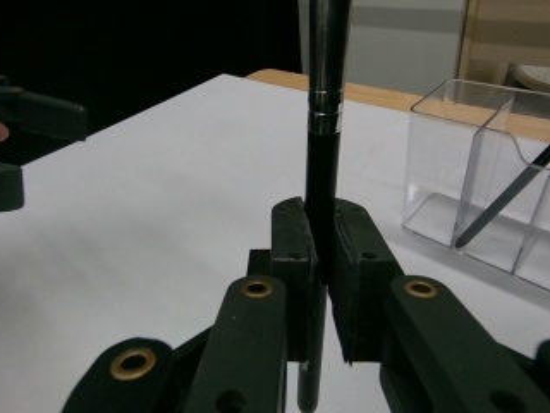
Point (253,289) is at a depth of 7.0 cm.
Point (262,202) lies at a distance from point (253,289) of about 27.9 cm.
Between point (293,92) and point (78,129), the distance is 35.7 cm.
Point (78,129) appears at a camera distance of 25.4 cm.
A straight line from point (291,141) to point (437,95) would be 20.0 cm long.
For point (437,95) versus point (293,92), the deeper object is point (293,92).
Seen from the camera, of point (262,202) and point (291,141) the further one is point (291,141).
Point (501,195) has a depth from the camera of 22.0 cm.
